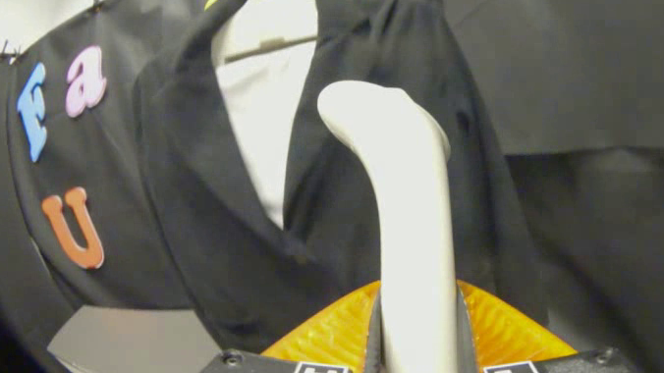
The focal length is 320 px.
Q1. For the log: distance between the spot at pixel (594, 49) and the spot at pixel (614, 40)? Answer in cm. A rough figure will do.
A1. It's about 4 cm.

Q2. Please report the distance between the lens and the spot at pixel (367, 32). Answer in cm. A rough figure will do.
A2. 30 cm or so.

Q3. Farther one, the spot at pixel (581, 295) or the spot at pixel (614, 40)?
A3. the spot at pixel (581, 295)

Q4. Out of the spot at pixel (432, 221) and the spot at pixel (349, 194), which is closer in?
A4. The spot at pixel (432, 221), it seems.

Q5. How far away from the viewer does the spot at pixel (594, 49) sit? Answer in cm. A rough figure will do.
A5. Estimated at 30 cm.

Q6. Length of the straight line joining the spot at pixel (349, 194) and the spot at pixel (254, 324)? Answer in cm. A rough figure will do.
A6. It comes to 20 cm.

